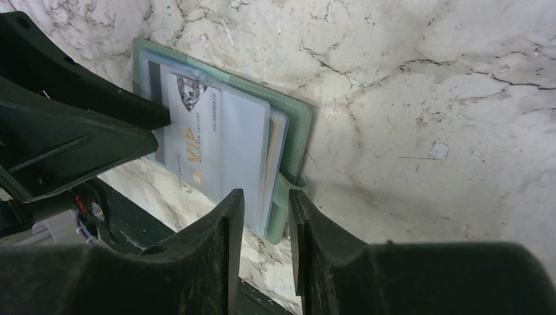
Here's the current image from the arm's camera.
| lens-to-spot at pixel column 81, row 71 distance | 7.7 inches. |
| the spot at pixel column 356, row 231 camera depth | 6.4 inches. |
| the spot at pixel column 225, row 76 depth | 7.1 inches. |
